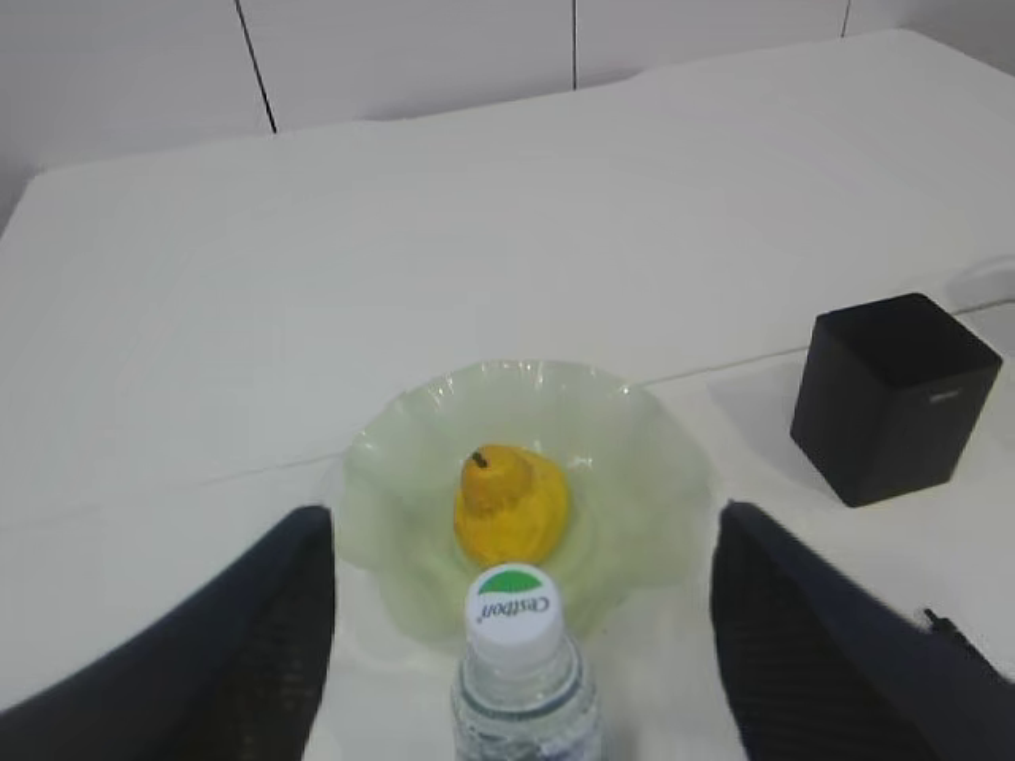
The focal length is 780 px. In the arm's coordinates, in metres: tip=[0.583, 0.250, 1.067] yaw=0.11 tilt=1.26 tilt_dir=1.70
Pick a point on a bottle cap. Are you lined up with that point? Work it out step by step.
Bottle cap: at (516, 606)
Going straight down, the gripper lands: below the image
Gap right in the image ≈ -0.005 m
Gap up in the image ≈ 0.072 m
Image right, in the arm's axes = (cos(yaw), sin(yaw)) = (cos(0.11), sin(0.11)) = (0.994, 0.110)
Image up, in the arm's axes = (-sin(yaw), cos(yaw)) = (-0.110, 0.994)
Move = gap right × image right + gap up × image up = -0.005 × (0.994, 0.110) + 0.072 × (-0.110, 0.994) = (-0.013, 0.071) m
Goal = tip + move = (0.583, 0.250) + (-0.013, 0.071) = (0.570, 0.321) m
Distance to move = √((-0.013)² + 0.071²) = 0.072 m
Lined up (within 0.02 m)? 0.072 ≥ 0.02, so no
